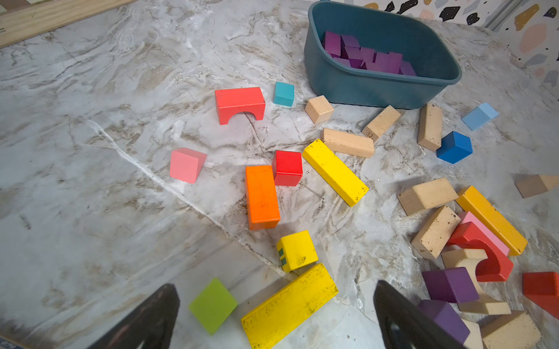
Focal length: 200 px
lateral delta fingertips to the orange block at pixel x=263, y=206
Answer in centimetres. 1.3 cm left, approximately.
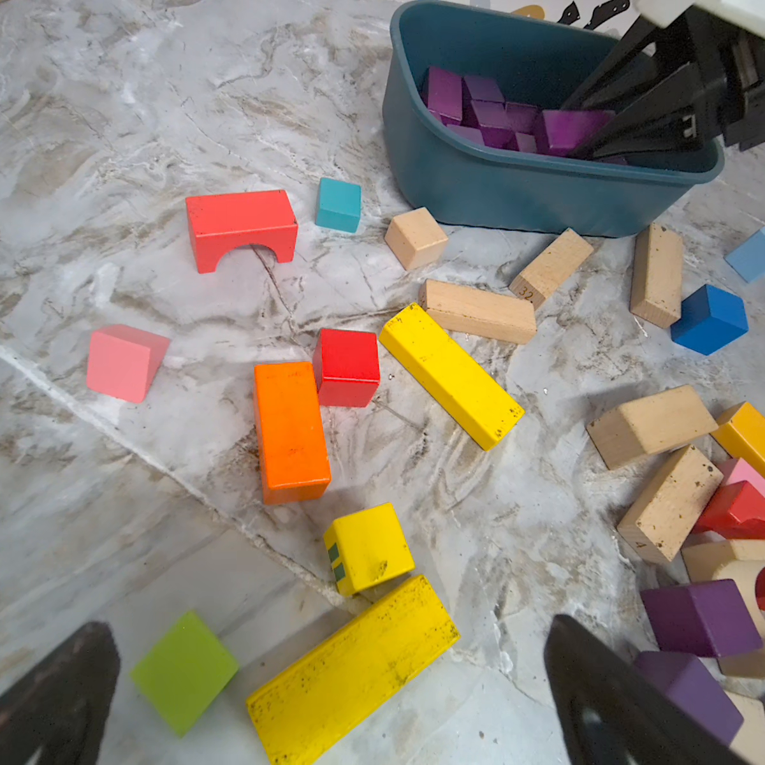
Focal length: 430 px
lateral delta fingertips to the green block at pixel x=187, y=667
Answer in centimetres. 5.5 cm left, approximately.
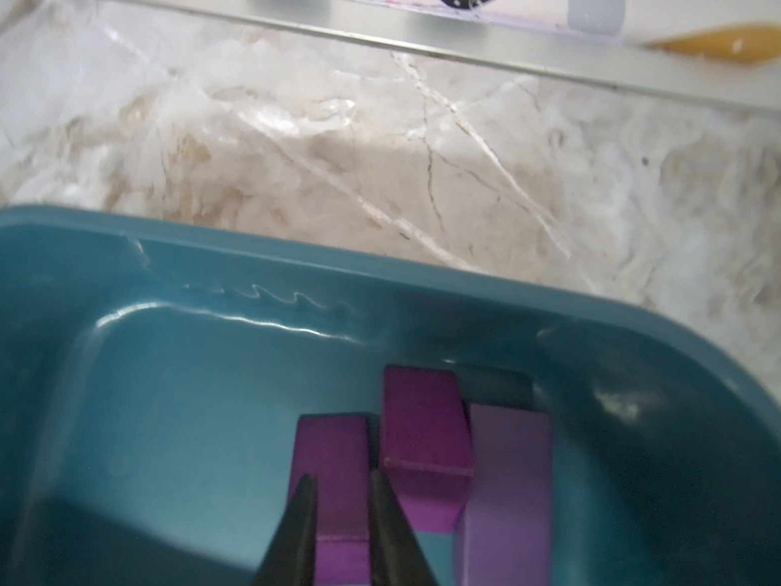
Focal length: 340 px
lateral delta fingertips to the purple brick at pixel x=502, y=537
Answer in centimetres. 5.3 cm right, approximately.
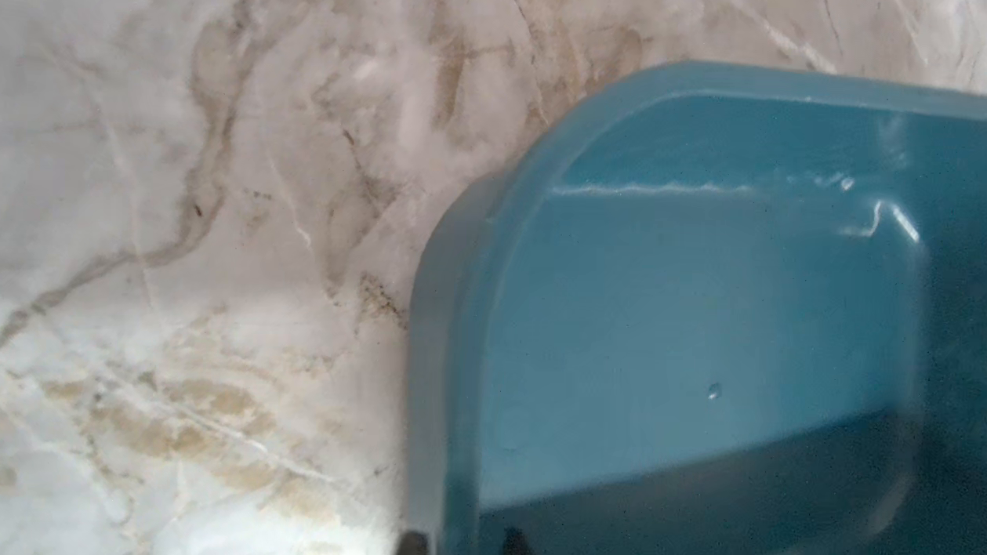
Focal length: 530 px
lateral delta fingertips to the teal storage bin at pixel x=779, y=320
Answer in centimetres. 11.0 cm right, approximately.
